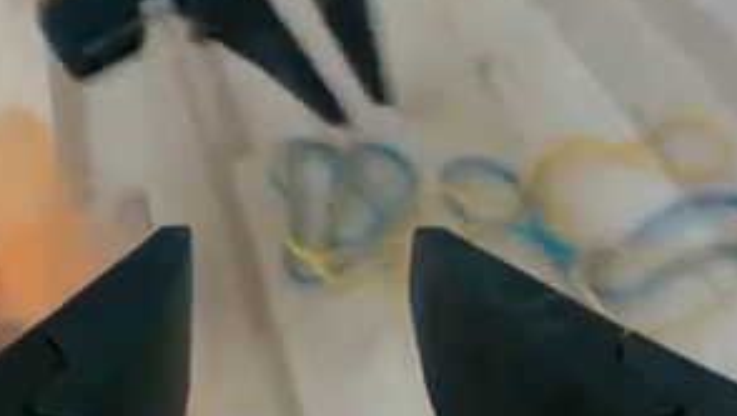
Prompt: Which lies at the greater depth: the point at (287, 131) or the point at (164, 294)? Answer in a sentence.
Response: The farther one is the point at (287, 131).

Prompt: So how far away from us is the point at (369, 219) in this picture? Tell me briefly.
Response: 37.1 centimeters or so.

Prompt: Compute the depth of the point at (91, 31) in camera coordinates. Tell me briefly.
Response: Maybe 28.2 centimeters.

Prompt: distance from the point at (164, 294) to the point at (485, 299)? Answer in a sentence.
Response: I get 3.3 centimeters.

